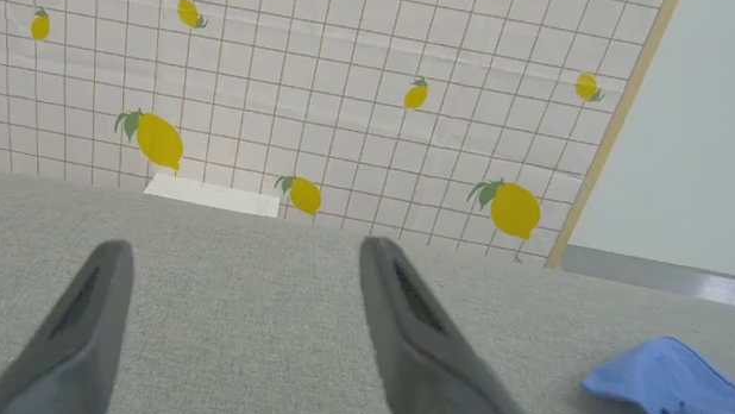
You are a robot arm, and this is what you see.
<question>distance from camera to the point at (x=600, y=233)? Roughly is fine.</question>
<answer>approximately 129 cm</answer>
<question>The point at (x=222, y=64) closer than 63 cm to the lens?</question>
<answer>no</answer>
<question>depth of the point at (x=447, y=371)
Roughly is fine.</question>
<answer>approximately 10 cm</answer>
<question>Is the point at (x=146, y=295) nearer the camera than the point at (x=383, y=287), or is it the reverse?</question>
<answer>the point at (x=383, y=287)</answer>
